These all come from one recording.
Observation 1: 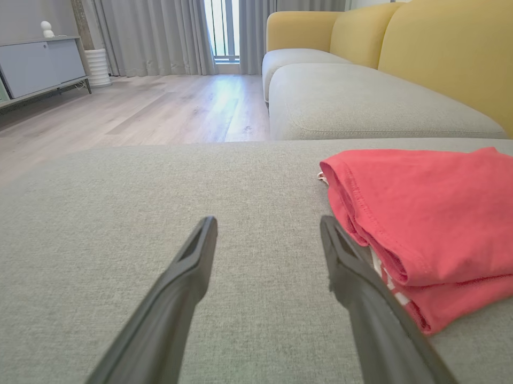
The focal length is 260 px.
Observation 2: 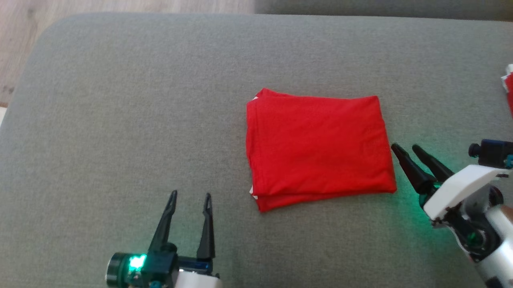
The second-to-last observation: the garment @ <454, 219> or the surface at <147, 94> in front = the garment @ <454, 219>
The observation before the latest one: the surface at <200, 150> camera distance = 39 centimetres
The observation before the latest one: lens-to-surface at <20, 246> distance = 22 centimetres
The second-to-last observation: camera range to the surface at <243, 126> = 166 centimetres
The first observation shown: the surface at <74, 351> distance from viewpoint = 15 centimetres
